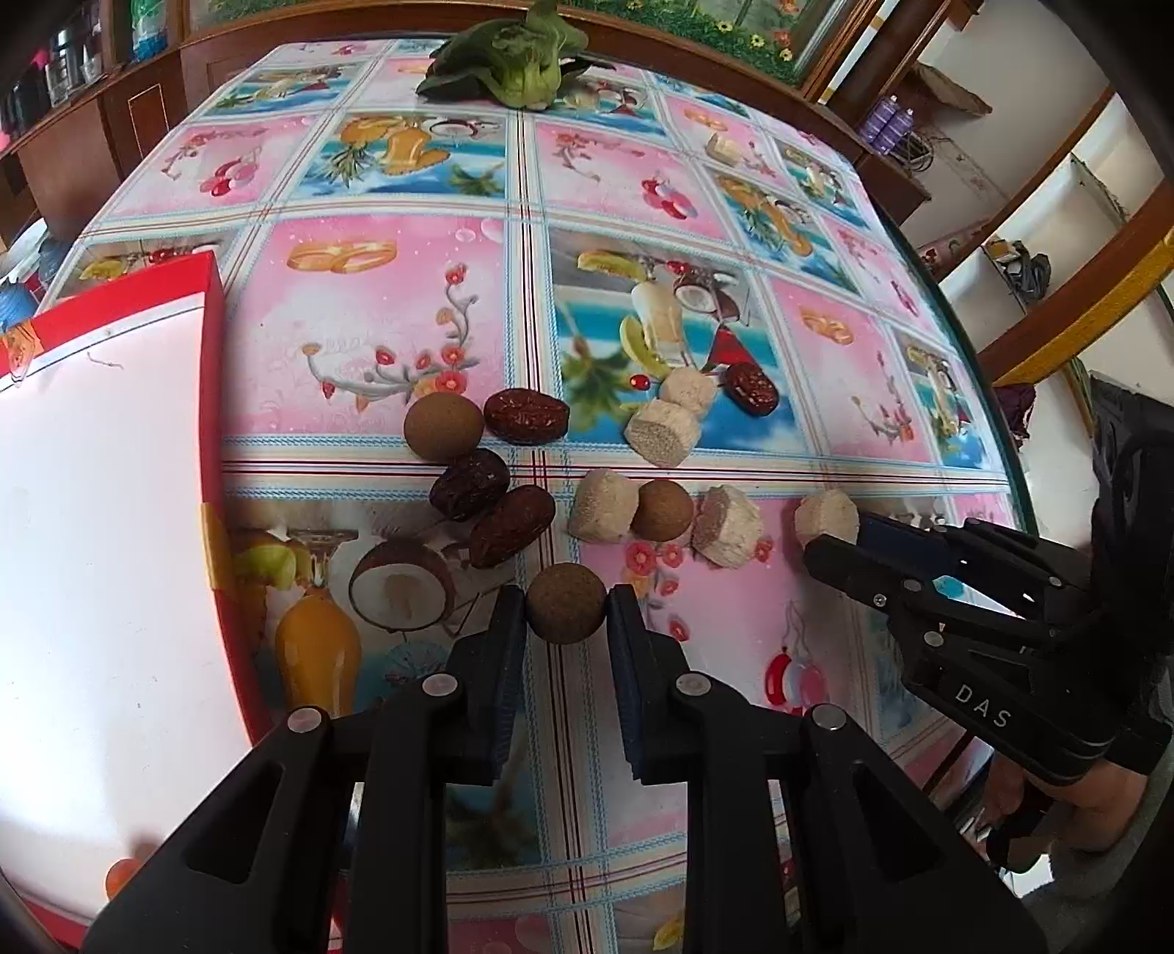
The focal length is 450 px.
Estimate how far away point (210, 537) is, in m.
0.094
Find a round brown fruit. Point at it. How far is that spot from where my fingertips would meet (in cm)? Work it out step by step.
Where the fingertips would meet: pixel (563, 599), depth ≈ 13.1 cm
Round brown fruit: pixel (564, 597), depth ≈ 11.4 cm
Ahead = object depth - fingertip depth = 11.4 - 13.1 = -1.7 cm
Right of the fingertips ≈ 0.0 cm
Down from the fingertips ≈ -0.5 cm
Distance = sqrt(ahead^2 + right^2 + down^2) = sqrt((-1.7)^2 + 0.0^2 + (-0.5)^2) = 1.8 cm
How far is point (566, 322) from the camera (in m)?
0.189
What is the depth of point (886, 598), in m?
0.123
